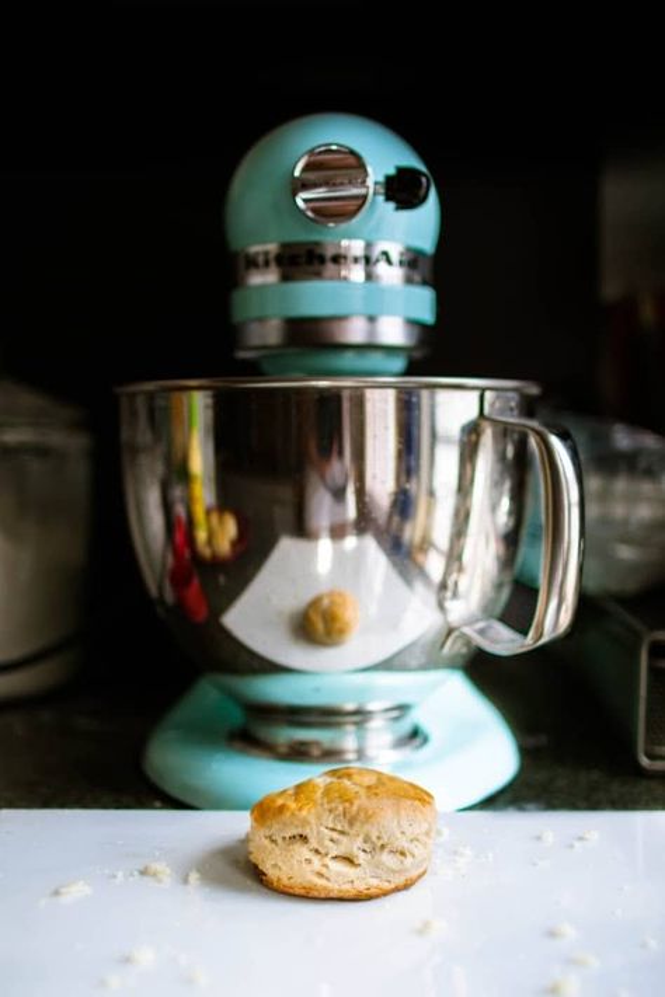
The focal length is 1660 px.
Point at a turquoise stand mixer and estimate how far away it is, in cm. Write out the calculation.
Pixel: (340, 495)
Edge pixels: (334, 114), (345, 759)
Apparent size = sqrt((345 - 334)**2 + (759 - 114)**2) = 645 px
True size ~ 33.4 cm
Depth = focal length * true size / apparent size = 1660 * 33.4 / 645 = 86.0 cm
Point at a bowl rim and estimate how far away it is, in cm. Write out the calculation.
Pixel: (321, 384)
Edge pixels: (115, 389), (536, 384)
Apparent size = sqrt((536 - 115)**2 + (389 - 384)**2) = 421 px
True size ~ 21.0 cm
Depth = focal length * true size / apparent size = 1660 * 21.0 / 421 = 82.8 cm
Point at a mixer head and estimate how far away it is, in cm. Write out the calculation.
Pixel: (333, 248)
Edge pixels: (330, 114), (333, 372)
Apparent size = sqrt((333 - 330)**2 + (372 - 114)**2) = 258 px
True size ~ 13.6 cm
Depth = focal length * true size / apparent size = 1660 * 13.6 / 258 = 87.5 cm
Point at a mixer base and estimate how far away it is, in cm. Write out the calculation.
Pixel: (244, 778)
Edge pixels: (143, 759), (516, 748)
Apparent size = sqrt((516 - 143)**2 + (759 - 748)**2) = 373 px
True size ~ 20.0 cm
Depth = focal length * true size / apparent size = 1660 * 20.0 / 373 = 89.0 cm
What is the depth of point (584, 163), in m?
1.18
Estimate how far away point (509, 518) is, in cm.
87.6
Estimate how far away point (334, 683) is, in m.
0.86
